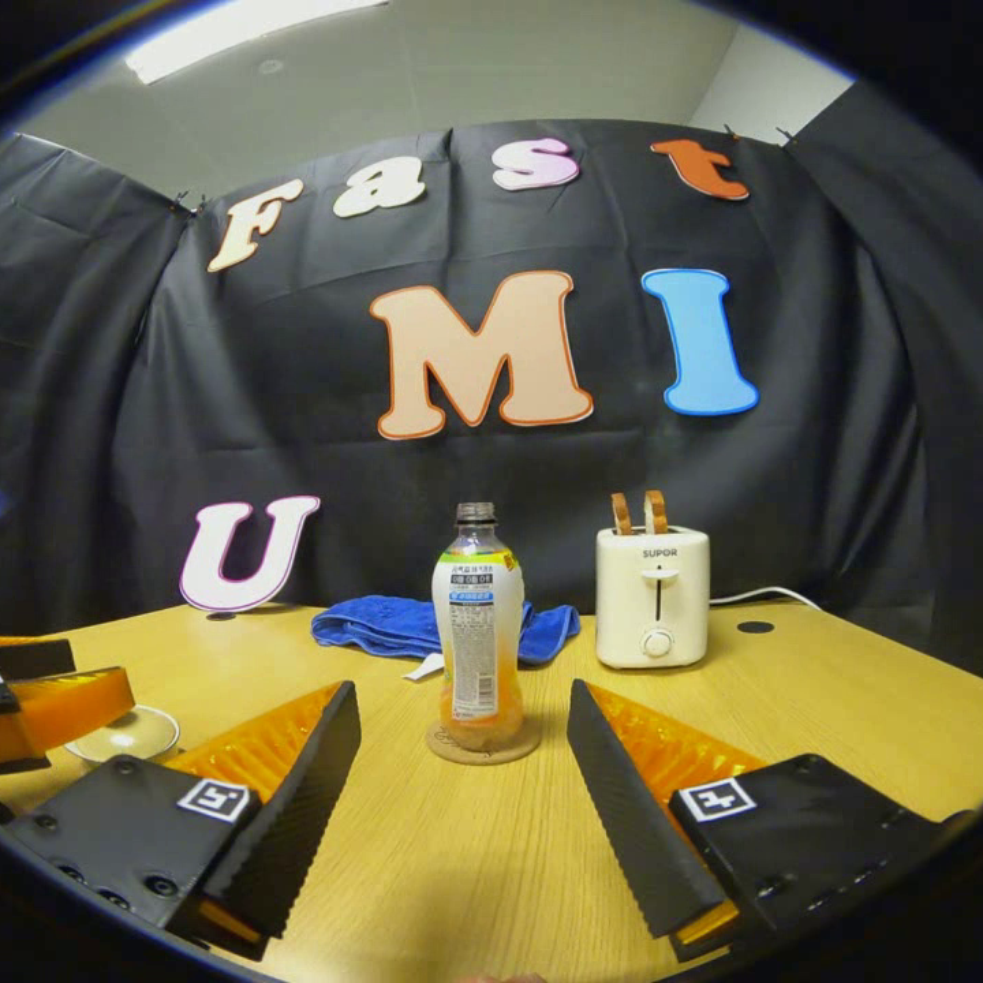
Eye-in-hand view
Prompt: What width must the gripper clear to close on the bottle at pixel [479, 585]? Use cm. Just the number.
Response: 5.9

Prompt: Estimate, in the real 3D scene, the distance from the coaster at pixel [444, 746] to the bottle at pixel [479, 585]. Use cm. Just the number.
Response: 17.1

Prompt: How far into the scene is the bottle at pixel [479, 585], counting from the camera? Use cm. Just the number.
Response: 28.8

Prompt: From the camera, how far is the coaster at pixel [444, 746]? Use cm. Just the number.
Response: 31.2

